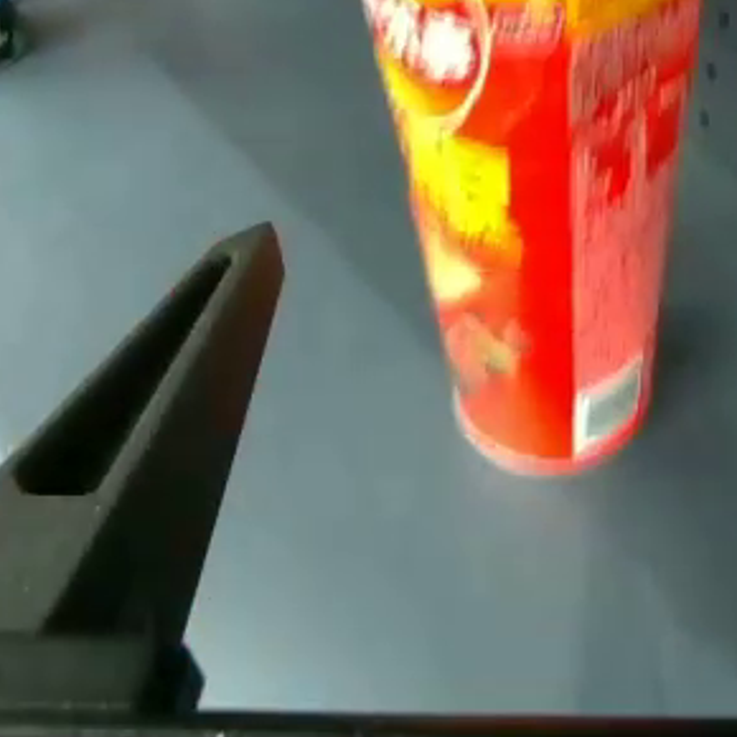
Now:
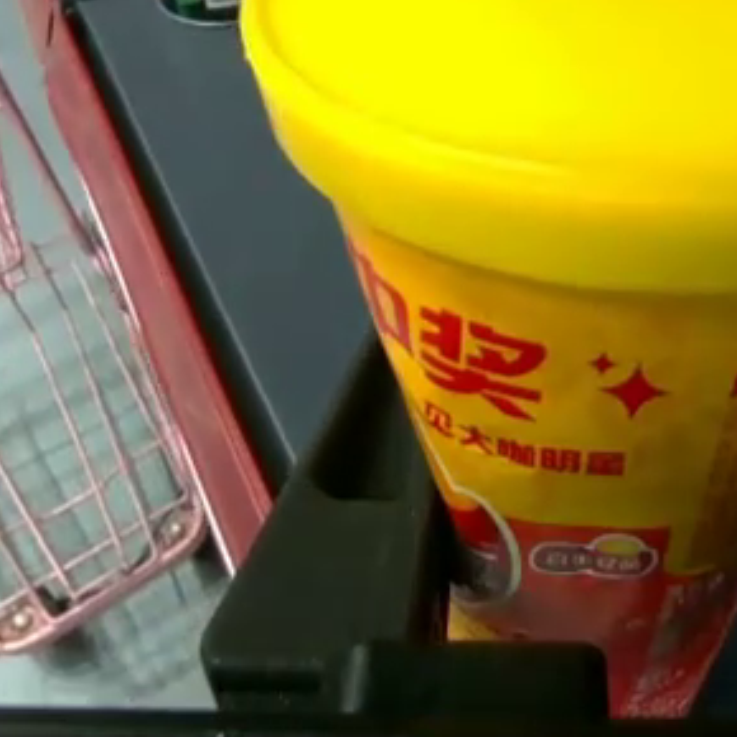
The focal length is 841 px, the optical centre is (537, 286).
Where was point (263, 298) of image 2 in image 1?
out of view
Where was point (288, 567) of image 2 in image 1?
on the gripper
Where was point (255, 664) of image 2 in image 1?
on the gripper
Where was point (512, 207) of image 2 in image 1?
out of view
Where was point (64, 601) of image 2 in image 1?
hidden
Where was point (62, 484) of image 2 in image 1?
out of view
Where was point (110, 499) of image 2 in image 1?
hidden
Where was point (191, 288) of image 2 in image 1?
out of view
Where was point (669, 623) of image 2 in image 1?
on the gripper
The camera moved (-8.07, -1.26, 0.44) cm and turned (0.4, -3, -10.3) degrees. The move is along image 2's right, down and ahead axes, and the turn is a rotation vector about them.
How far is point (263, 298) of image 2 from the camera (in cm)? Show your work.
Match in image 1: out of view, so can't triangulate
Depth: about 30.5 cm
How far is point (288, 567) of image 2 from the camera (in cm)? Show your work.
Match in image 1: it moves with the camera, so can't triangulate
Depth: about 7.6 cm
